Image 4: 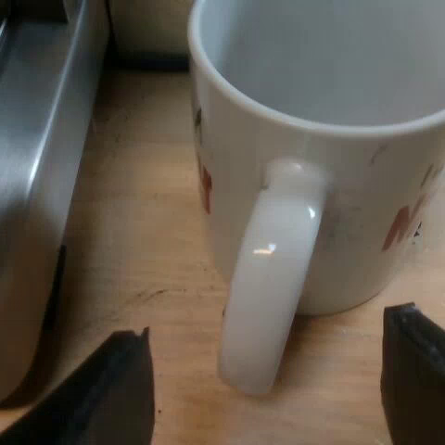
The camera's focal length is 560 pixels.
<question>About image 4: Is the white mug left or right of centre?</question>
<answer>right</answer>
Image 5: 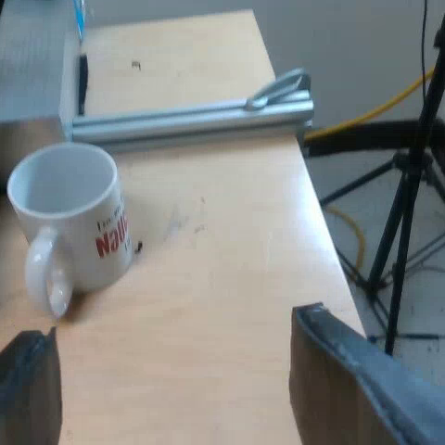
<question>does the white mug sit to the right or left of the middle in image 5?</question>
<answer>left</answer>
